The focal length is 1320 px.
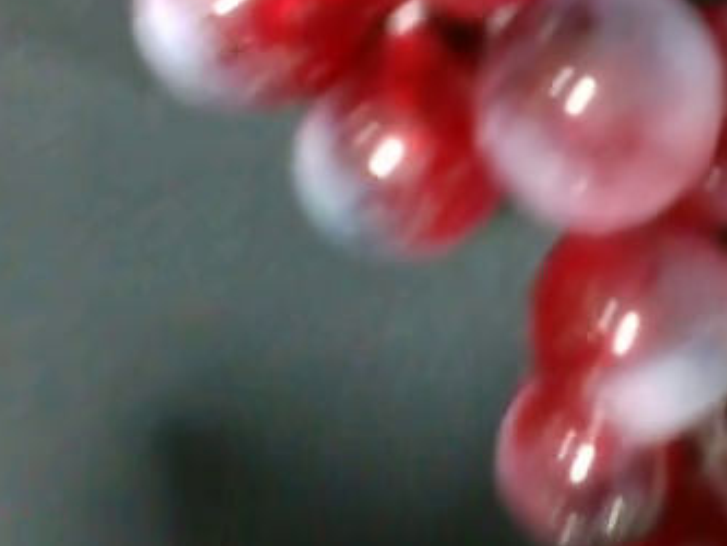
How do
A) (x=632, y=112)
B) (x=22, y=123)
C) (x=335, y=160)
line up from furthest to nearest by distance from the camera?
(x=22, y=123) > (x=335, y=160) > (x=632, y=112)

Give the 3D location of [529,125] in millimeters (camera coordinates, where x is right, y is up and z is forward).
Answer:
(13, 11, 101)

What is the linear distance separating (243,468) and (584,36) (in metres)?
0.096

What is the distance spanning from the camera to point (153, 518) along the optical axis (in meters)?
0.182

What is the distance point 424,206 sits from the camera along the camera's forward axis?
0.118 metres

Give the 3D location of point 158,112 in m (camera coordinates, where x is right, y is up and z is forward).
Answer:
(-0.024, 0.019, 0.161)

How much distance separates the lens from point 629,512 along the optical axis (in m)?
0.127

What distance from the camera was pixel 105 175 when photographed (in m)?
0.164

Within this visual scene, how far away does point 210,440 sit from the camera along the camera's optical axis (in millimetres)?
177

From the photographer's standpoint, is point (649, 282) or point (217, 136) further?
point (217, 136)

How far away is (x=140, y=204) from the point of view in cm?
16.5

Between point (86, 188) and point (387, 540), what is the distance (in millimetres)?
62

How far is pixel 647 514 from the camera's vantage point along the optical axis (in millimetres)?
129

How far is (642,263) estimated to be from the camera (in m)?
0.110

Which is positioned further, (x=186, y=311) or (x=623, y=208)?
(x=186, y=311)

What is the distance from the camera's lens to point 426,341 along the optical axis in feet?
0.565

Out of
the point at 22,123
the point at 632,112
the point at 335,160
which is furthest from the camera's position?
the point at 22,123

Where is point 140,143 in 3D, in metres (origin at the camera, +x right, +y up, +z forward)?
(-0.027, 0.016, 0.162)

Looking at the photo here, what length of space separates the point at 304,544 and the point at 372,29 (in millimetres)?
89

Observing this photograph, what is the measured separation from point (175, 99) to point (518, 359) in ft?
0.179

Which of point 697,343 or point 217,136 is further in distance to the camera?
point 217,136

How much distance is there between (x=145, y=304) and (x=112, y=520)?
0.104ft
